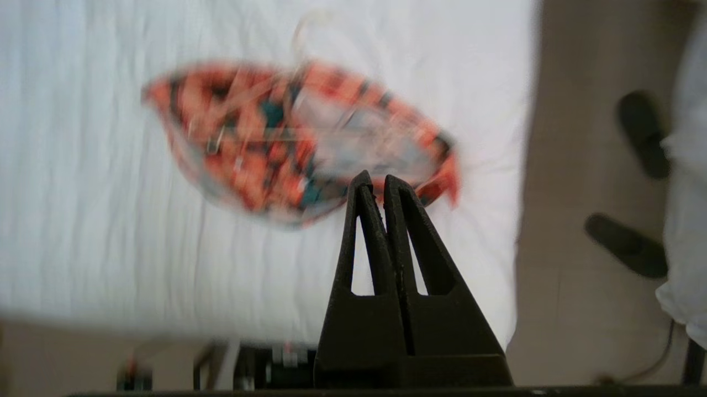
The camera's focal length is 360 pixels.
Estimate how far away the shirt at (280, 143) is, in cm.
65.1
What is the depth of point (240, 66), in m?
0.64
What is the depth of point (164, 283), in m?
0.66
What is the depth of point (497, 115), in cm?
62.6
